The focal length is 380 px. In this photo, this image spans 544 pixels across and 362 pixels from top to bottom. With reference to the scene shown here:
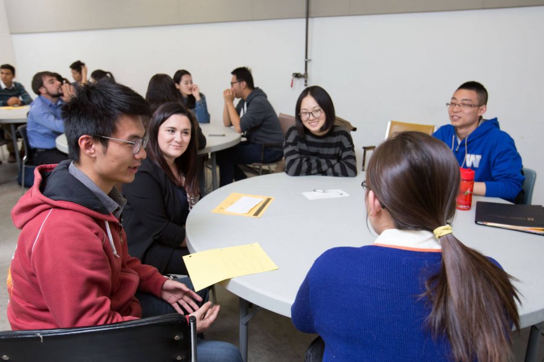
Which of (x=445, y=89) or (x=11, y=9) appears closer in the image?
(x=445, y=89)

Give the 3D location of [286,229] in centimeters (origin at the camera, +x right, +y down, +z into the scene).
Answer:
(6, 19, 146)

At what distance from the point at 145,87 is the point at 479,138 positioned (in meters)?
4.84

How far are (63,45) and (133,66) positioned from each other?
1557 millimetres

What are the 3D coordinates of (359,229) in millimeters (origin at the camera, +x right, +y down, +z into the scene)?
(333, 186, 1456)

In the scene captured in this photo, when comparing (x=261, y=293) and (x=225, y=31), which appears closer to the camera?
(x=261, y=293)

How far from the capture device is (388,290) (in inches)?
27.1

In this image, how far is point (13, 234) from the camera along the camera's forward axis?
3.21 m

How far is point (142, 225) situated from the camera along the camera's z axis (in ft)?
5.63

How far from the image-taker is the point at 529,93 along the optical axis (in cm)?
326

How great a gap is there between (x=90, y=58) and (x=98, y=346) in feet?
20.7

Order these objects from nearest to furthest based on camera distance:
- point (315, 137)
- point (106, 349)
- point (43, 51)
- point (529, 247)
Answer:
point (106, 349) < point (529, 247) < point (315, 137) < point (43, 51)

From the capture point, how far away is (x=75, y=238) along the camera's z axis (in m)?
0.89

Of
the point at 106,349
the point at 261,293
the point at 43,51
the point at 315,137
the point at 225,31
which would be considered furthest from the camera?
the point at 43,51

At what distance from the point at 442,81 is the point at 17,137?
492 cm

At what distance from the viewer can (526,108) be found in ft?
10.8

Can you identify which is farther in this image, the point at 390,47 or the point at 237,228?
the point at 390,47

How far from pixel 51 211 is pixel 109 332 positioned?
1.17 ft

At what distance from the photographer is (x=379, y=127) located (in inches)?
160

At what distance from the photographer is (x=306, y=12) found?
13.7 ft

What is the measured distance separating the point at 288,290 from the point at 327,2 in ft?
12.3

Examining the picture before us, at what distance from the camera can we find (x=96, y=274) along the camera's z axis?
915 millimetres

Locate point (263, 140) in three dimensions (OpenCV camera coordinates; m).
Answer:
(-0.08, -0.41, 3.87)
